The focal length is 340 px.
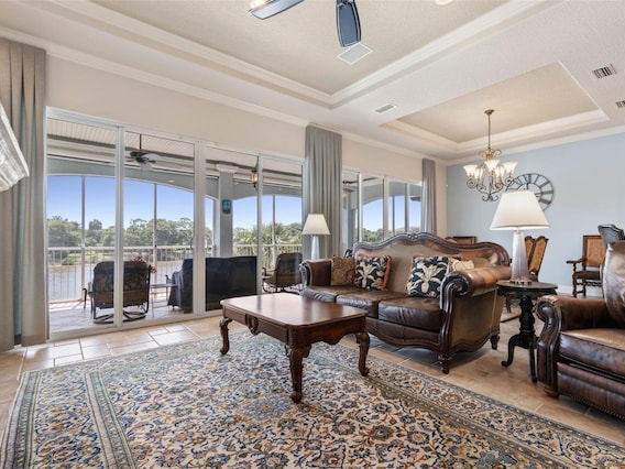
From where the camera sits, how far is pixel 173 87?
13.2 feet

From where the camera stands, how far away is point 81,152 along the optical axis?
369 cm

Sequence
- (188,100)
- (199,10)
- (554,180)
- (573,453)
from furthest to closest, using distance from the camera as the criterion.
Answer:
(554,180)
(188,100)
(199,10)
(573,453)

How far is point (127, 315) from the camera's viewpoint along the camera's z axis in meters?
3.98

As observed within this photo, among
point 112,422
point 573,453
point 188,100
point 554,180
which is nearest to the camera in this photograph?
point 573,453

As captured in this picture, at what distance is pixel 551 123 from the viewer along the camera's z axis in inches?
227

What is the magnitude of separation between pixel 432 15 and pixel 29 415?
416 centimetres

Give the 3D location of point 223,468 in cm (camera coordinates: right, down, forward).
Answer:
(-39, 102, 147)

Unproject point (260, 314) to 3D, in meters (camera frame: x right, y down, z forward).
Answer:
(-0.37, 0.57, 2.41)

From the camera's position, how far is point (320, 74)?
13.4 ft

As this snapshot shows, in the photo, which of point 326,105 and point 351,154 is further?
point 351,154

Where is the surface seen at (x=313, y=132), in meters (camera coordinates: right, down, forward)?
(0.01, -1.60, 5.29)

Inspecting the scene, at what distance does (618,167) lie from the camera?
552 cm

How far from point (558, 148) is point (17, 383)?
8081 mm

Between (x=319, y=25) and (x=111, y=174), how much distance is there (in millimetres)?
2751

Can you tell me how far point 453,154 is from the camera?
729cm

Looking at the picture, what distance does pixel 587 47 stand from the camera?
318cm

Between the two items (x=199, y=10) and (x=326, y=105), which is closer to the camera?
(x=199, y=10)

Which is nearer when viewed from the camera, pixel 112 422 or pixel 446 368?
pixel 112 422

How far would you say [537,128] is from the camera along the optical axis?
5936 millimetres

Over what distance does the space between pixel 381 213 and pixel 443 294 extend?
4.27 metres

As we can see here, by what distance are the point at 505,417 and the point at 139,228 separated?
3.94 meters

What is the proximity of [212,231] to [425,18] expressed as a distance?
133 inches
